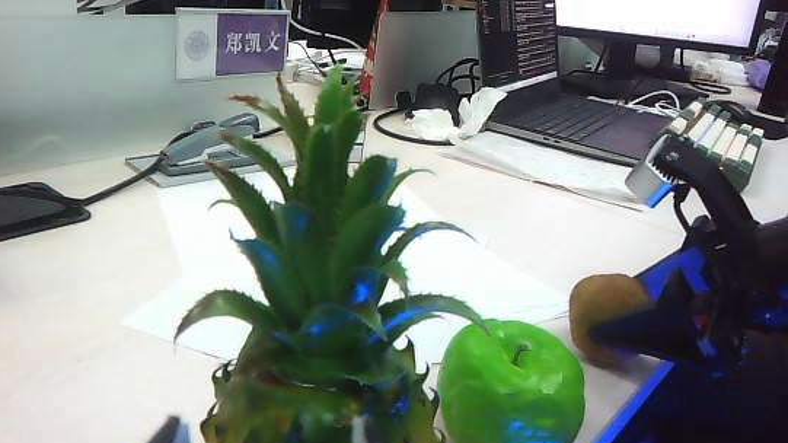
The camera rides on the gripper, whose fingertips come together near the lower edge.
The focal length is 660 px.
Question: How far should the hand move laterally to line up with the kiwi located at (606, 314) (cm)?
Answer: Right by 19.0 cm

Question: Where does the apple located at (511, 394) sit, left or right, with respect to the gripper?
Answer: Right

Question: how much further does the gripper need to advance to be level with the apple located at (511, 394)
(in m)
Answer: 0.173 m

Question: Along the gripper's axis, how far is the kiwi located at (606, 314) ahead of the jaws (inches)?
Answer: 11.0 in

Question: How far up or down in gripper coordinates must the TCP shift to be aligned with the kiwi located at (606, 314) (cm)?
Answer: Down by 22.7 cm

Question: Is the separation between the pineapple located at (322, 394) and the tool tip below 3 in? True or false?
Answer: False

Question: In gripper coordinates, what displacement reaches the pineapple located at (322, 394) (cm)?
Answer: Right by 0.4 cm / down by 9.9 cm / forward by 9.5 cm

